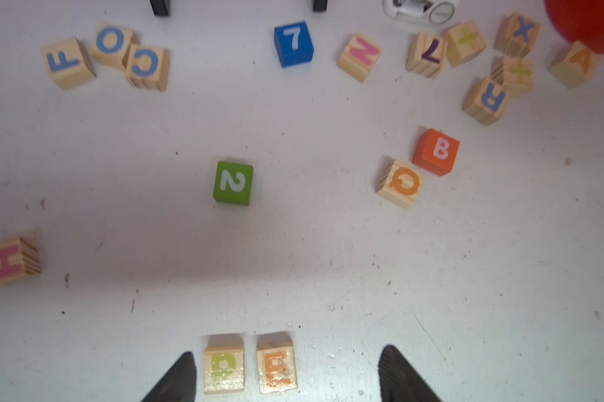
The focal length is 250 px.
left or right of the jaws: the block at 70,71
Left

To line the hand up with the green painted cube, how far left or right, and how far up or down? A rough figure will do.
Left by 3 cm, up by 3 cm

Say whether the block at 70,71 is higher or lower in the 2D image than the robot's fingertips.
Higher

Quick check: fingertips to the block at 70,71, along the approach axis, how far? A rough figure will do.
18 cm

